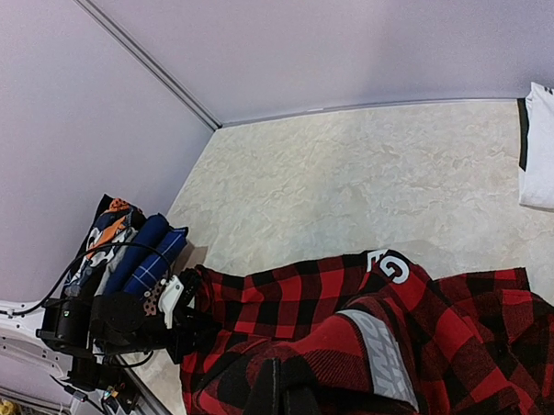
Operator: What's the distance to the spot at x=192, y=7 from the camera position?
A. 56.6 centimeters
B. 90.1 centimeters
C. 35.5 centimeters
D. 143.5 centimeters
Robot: A
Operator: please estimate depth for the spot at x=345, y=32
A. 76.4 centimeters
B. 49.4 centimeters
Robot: B
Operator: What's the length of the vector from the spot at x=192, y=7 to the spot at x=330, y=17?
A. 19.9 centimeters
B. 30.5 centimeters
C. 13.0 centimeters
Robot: B
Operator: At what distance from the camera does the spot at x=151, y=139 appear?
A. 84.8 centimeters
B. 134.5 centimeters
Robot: A
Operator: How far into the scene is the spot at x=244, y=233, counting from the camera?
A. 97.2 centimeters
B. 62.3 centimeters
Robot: B
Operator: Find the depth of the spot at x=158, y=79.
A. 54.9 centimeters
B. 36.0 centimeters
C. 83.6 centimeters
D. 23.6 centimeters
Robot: C
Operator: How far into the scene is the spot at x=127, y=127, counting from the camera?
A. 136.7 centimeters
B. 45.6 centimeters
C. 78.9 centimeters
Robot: C
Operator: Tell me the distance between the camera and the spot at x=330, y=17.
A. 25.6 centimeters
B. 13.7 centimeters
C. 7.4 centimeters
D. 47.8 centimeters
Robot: D
